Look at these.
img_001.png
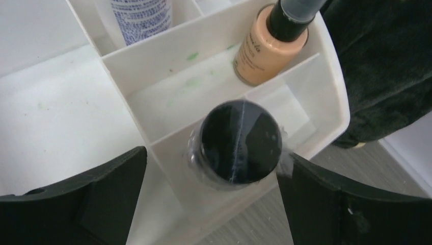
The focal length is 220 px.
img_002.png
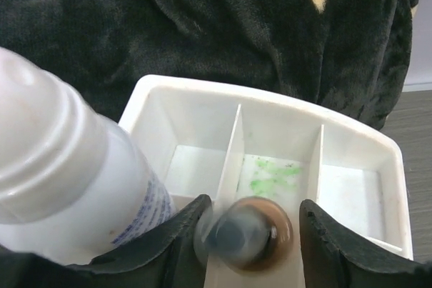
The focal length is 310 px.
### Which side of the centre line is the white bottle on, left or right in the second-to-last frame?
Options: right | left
left

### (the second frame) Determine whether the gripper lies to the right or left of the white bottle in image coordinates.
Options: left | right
right

